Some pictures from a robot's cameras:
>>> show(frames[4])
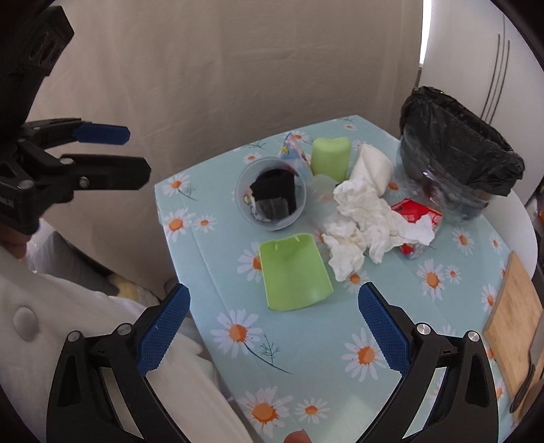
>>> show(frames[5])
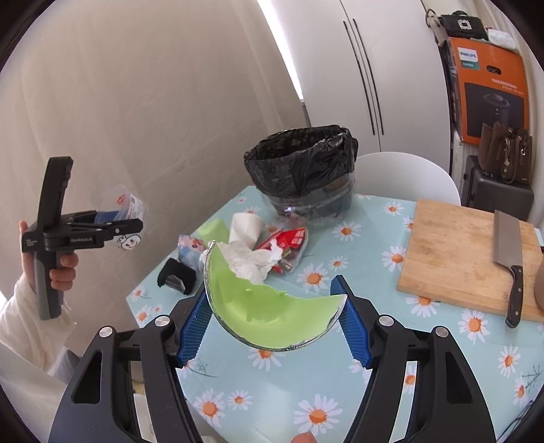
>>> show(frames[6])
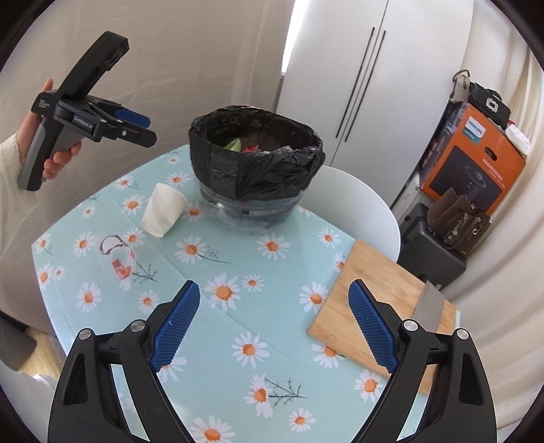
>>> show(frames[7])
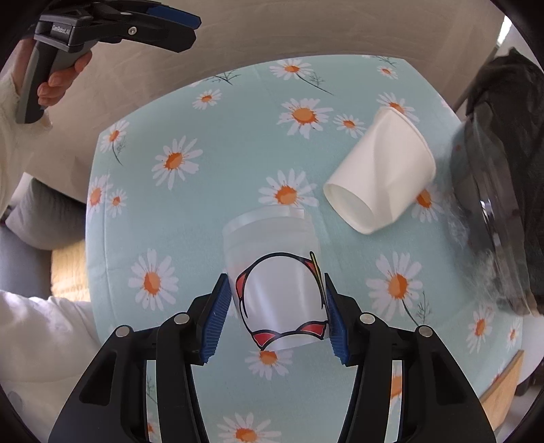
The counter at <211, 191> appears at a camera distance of 19.5 cm.
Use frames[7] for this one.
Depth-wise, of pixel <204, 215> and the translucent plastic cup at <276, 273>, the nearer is the translucent plastic cup at <276, 273>.
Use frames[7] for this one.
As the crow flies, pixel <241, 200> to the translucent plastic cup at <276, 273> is 11.7 cm.
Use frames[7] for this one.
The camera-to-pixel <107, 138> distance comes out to 23.9 cm.
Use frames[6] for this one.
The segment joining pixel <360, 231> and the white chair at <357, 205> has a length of 7.4 cm.
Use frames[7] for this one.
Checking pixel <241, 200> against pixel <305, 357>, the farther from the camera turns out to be pixel <241, 200>.
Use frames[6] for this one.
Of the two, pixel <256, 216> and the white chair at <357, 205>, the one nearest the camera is pixel <256, 216>.
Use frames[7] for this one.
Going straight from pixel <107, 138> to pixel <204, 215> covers 24.4 cm.
